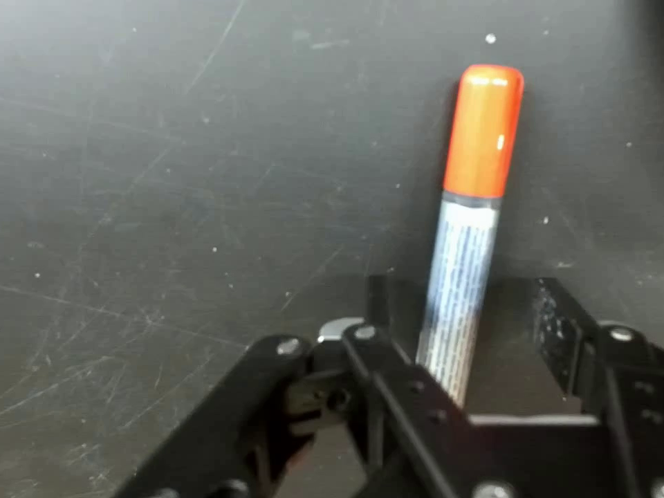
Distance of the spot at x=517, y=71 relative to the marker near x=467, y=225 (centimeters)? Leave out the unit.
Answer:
4.5
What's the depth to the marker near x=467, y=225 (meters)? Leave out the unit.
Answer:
0.149
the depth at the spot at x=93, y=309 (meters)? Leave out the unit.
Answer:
0.191
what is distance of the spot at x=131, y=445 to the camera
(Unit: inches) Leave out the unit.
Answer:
8.2
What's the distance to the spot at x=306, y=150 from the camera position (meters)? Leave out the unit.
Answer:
0.165
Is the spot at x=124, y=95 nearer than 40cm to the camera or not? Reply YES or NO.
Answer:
YES
